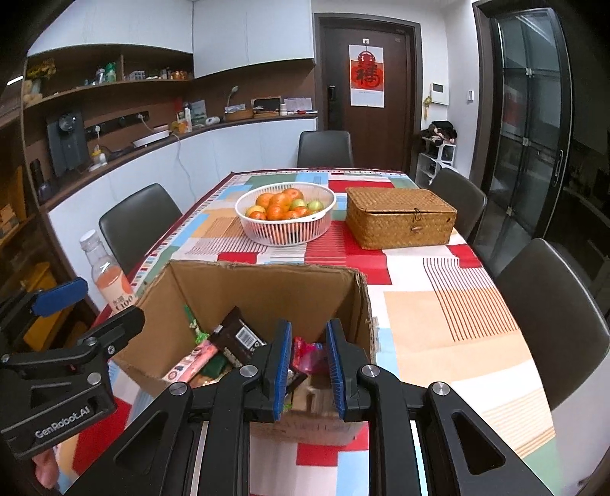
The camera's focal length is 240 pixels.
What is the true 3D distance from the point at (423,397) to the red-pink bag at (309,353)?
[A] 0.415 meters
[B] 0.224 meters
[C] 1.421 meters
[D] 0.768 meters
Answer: B
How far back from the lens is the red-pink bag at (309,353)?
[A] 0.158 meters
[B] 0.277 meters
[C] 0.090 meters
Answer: B
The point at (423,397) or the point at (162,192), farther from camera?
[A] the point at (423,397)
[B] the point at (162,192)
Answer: B
